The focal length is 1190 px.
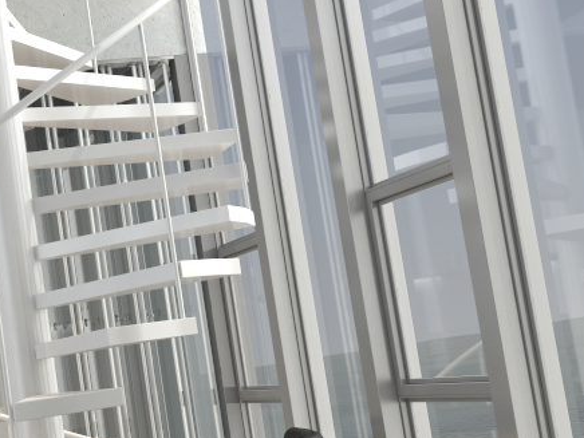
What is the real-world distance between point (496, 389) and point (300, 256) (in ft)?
5.77

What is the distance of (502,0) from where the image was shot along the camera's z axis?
383 cm

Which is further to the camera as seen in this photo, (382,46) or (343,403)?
(343,403)

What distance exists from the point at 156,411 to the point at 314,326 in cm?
125

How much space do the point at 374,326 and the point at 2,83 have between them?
180cm

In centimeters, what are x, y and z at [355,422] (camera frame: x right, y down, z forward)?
(27, 87, 514)

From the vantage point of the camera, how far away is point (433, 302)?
443 cm

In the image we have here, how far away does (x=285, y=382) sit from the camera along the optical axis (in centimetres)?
551

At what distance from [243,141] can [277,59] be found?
0.44m

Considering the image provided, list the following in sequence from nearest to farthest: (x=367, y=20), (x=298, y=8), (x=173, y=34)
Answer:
(x=367, y=20) < (x=298, y=8) < (x=173, y=34)

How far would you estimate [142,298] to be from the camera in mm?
6272

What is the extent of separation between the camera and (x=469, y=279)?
4182mm

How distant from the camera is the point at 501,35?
3.86 metres

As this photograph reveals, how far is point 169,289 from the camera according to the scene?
637 cm

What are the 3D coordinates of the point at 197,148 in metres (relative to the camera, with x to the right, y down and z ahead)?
(-0.41, -0.30, 5.09)

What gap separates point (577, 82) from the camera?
3534 millimetres

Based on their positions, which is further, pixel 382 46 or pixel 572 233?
pixel 382 46

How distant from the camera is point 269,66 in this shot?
5583 millimetres

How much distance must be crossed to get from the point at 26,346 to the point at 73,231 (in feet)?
6.25

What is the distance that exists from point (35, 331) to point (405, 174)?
1582mm

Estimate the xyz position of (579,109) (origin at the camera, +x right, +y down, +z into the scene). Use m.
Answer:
(0.82, -0.32, 3.54)

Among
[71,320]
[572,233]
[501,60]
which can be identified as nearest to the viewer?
[572,233]
